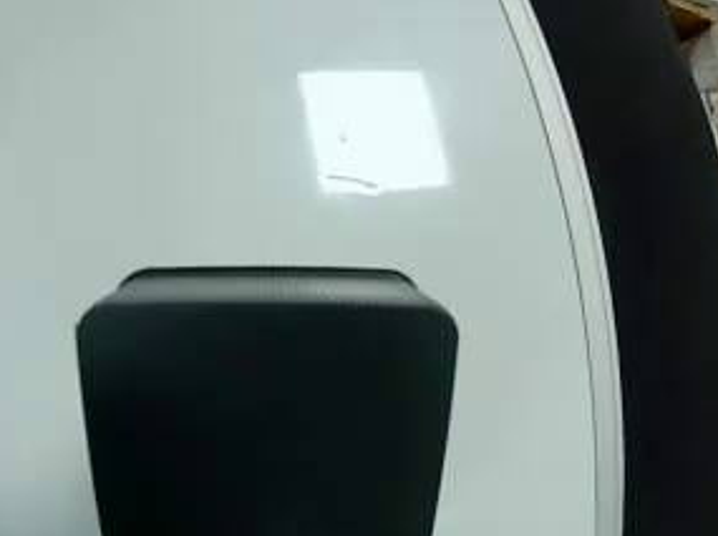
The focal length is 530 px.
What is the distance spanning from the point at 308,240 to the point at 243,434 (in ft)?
0.403

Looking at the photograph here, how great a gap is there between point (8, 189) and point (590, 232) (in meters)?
0.230

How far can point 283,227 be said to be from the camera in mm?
183

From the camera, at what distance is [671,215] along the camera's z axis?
236 millimetres

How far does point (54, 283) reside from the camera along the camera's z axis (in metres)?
0.160

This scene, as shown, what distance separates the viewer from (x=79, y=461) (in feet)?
0.501

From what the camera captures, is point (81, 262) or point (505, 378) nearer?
point (81, 262)

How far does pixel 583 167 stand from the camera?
221 millimetres

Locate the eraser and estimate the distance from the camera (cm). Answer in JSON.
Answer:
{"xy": [268, 502], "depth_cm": 6.7}

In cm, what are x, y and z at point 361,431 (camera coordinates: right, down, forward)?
(0.1, 2.2, 6.8)

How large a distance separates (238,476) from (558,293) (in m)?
0.174

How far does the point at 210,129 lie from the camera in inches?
7.16

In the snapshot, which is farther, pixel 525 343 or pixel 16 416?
pixel 525 343

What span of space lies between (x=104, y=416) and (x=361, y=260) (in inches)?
5.21

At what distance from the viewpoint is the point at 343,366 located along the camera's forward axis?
0.068m

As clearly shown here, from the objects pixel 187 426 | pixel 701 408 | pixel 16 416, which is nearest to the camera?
pixel 187 426

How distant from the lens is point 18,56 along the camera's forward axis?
16.8 centimetres

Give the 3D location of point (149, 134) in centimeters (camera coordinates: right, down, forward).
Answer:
(-7.1, -5.1, 17.6)
